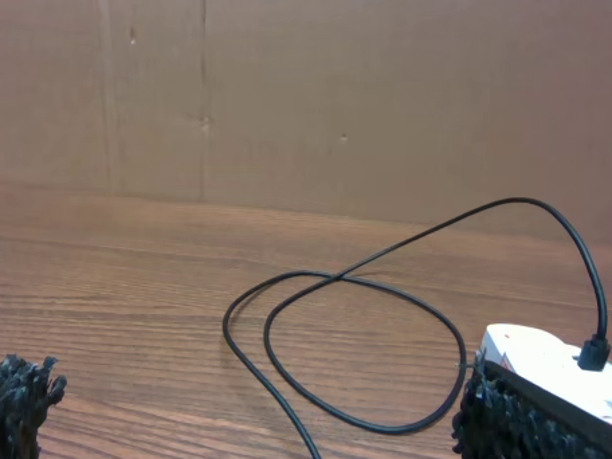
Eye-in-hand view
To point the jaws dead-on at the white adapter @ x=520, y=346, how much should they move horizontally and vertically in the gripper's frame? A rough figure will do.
right: 19 centimetres, down: 14 centimetres
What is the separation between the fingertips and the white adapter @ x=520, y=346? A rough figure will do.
29 centimetres
